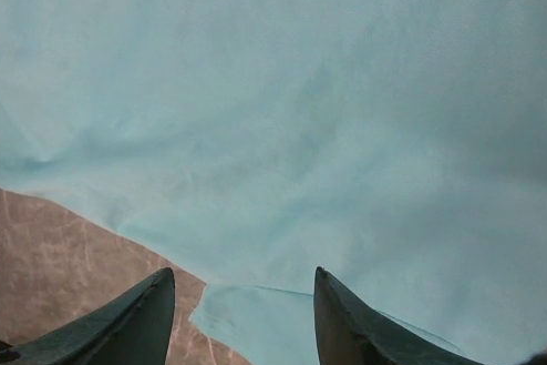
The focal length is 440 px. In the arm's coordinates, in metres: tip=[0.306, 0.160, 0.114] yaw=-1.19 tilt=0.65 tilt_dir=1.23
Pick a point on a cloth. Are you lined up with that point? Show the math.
Cloth: at (388, 124)
Where the gripper would land if lowered vertically: (345, 186)
Offset right in the image: about 0.017 m
Offset up in the image: about 0.035 m
Image right, in the arm's axes = (cos(yaw), sin(yaw)) = (cos(-1.19), sin(-1.19)) = (0.372, -0.928)
Image up, in the arm's axes = (-sin(yaw), cos(yaw)) = (0.928, 0.372)
Move = offset right * image right + offset up * image up = 0.017 * (0.372, -0.928) + 0.035 * (0.928, 0.372) = (0.039, -0.003) m
Goal = tip + move = (0.306, 0.160) + (0.039, -0.003) = (0.345, 0.157) m
Distance to move = sqrt(0.039^2 + (-0.003)^2) = 0.039 m
Lined up (within 0.02 m)? 0.039 >= 0.02, so no
